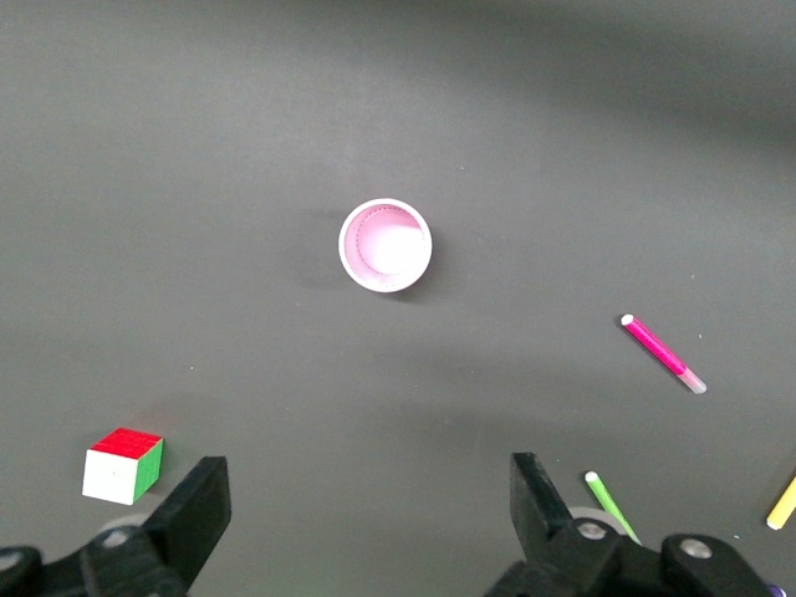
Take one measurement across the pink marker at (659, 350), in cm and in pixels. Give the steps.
Physical span ≈ 13.5 cm
Endpoints: (624, 316), (703, 391)
Span in pixels = √((703 − 624)² + (391 − 316)²) = 109 px
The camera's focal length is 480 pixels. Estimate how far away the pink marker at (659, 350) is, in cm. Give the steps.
Depth = focal length × physical span / span in pixels = 480 × 13.5 / 109 = 59.4 cm
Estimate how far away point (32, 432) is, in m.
0.615
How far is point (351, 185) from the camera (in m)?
0.553
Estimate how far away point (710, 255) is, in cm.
55.3
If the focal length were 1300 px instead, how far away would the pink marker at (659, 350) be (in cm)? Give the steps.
Depth = focal length × physical span / span in pixels = 1300 × 13.5 / 109 = 161.0 cm
